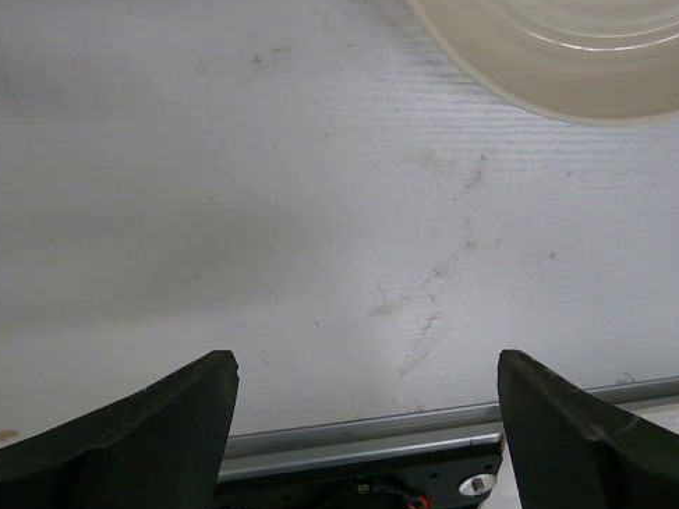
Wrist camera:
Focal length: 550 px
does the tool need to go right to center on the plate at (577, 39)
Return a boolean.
True
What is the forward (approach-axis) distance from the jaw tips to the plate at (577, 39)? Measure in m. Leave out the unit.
0.108
